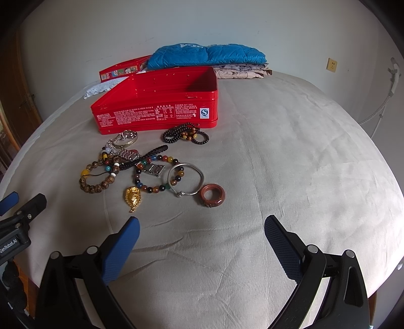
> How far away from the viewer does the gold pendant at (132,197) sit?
172 millimeters
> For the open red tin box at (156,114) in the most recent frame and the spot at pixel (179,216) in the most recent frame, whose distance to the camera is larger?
the open red tin box at (156,114) in the most recent frame
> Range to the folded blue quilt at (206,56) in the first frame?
467 millimeters
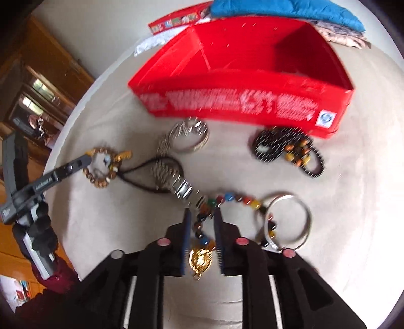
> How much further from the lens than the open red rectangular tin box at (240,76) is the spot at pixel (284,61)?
79 millimeters
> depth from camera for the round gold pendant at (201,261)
120 millimeters
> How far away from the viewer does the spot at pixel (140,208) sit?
165 millimeters
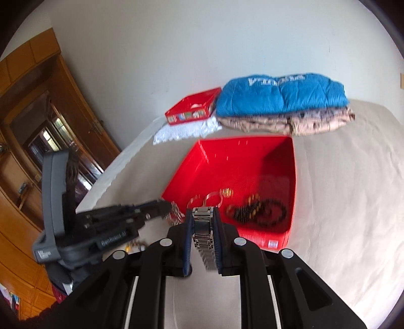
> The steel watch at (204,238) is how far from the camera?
112 millimeters
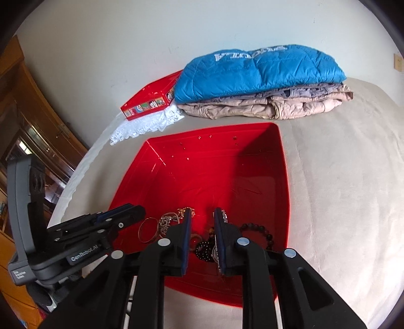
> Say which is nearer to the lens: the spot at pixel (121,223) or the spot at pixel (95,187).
the spot at pixel (121,223)
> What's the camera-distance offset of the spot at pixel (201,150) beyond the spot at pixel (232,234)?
209 millimeters
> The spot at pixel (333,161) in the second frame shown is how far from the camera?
113 millimeters
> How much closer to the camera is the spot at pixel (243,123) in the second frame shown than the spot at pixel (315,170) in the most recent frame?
38 millimeters
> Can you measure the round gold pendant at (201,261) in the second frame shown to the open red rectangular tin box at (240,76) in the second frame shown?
158 millimeters
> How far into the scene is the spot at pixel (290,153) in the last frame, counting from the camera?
238 millimeters
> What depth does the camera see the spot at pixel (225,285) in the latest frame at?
155 millimeters
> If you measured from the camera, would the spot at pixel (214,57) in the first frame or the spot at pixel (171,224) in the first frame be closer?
the spot at pixel (171,224) in the first frame
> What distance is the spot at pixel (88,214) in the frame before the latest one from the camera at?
156 millimeters
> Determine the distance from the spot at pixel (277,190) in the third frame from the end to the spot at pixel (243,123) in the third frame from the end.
81 millimeters
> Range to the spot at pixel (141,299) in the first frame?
101 millimeters
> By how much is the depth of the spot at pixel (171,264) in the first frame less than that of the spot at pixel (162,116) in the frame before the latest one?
869 millimeters
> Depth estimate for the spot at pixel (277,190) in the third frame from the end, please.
126 millimeters
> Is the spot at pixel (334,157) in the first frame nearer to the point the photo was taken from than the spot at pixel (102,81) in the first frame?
yes
